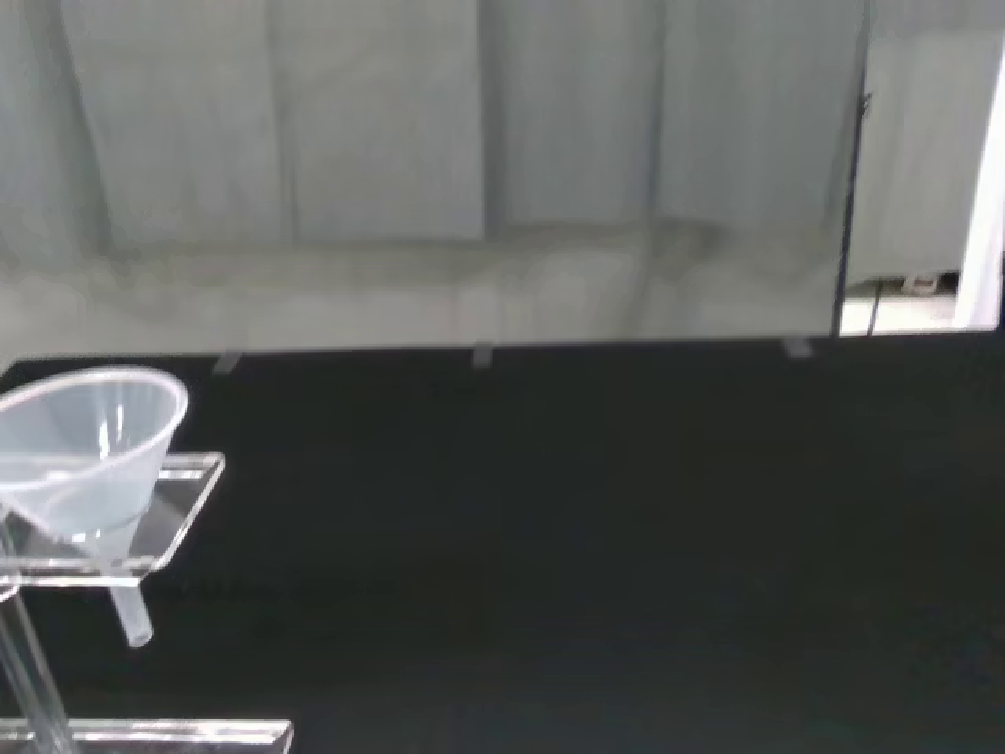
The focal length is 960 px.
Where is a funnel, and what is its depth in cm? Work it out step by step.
Location: (85, 435)
Endpoints: (42, 532), (106, 370)
Size in the image = √((106 − 42)² + (532 − 370)²) = 174 px
Actual size ≈ 7.1 cm
Depth = focal length × actual size ÷ size in the image = 960 × 7.1 ÷ 174 = 39.2 cm
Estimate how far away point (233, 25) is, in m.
1.10
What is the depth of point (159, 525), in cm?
38.3
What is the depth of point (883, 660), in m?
0.55
